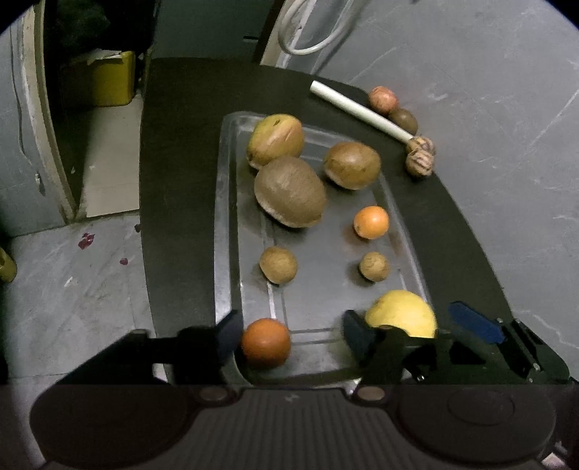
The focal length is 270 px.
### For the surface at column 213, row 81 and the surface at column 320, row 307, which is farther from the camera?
the surface at column 213, row 81

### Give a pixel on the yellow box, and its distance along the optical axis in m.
column 109, row 78, 0.97 meters

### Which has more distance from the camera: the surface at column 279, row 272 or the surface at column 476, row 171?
the surface at column 476, row 171

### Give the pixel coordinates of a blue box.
not in view

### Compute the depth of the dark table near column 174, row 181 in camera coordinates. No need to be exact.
0.22 meters

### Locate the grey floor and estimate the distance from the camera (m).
column 72, row 271, 0.73 meters

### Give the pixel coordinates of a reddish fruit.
column 383, row 99

